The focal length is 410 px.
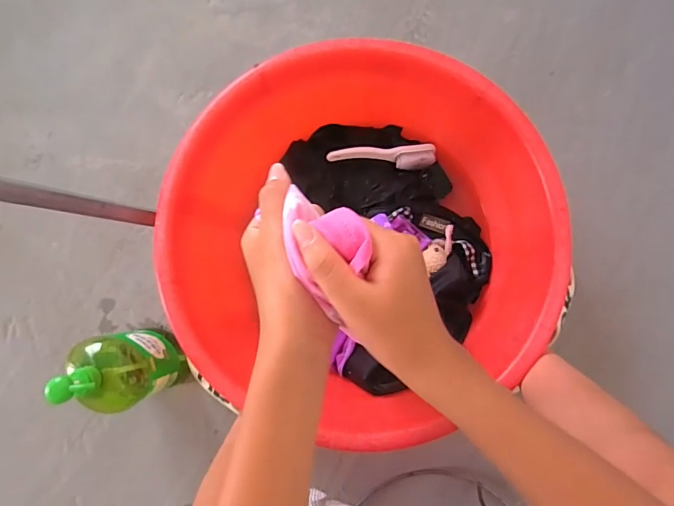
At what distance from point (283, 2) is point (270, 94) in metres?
0.33

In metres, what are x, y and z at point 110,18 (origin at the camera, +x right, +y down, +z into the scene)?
(-0.461, -0.480, 0.843)

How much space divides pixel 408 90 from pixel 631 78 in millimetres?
479

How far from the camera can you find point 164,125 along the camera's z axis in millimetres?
818

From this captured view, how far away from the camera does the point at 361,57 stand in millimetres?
627

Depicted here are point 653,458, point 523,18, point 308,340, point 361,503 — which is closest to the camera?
point 308,340

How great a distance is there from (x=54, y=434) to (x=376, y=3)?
3.326 feet

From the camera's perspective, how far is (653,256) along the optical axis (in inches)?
29.54

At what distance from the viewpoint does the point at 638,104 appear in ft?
2.52

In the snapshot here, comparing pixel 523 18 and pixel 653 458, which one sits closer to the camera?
pixel 653 458

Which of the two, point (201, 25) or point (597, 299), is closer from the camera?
point (597, 299)

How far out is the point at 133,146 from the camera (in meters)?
0.81

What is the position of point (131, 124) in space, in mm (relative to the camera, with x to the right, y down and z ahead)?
(-402, -252, 811)

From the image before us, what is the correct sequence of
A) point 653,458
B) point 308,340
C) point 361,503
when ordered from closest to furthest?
point 308,340 < point 653,458 < point 361,503

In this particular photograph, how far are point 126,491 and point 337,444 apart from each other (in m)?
0.47

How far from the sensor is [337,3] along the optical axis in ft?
2.72

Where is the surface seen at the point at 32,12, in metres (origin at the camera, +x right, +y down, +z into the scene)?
(-0.634, -0.501, 0.862)

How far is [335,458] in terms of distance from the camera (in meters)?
0.72

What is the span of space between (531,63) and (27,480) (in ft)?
3.99

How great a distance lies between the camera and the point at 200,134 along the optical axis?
60.0 cm

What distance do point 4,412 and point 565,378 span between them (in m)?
0.93

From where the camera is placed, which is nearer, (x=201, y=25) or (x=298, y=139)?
(x=298, y=139)

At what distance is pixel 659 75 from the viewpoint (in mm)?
779
